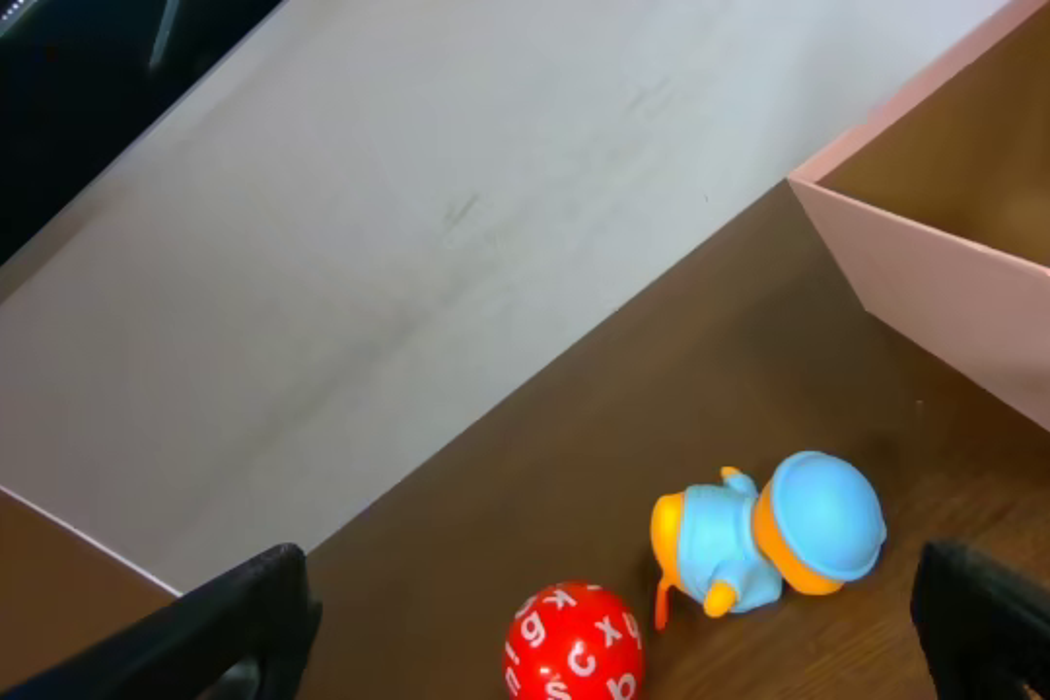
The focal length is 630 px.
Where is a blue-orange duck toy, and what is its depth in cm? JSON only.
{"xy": [741, 537], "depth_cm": 27.7}
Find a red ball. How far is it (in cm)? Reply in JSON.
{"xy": [572, 640], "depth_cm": 26.5}
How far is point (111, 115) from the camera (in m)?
0.515
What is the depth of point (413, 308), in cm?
60.5
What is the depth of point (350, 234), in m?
0.570
